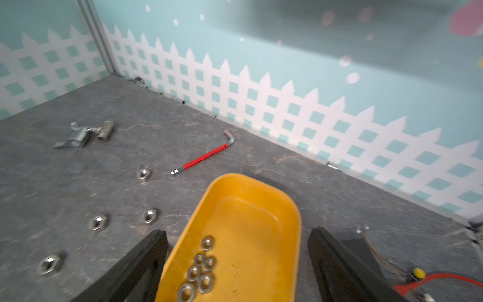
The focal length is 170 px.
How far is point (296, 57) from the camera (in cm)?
37.8
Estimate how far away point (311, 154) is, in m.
0.50
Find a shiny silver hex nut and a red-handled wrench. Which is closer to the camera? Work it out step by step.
Shiny silver hex nut: at (49, 265), depth: about 25.8 cm
Red-handled wrench: at (187, 166), depth: about 39.5 cm
Depths: 25.8 < 39.5
Closer: shiny silver hex nut
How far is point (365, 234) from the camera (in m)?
0.34
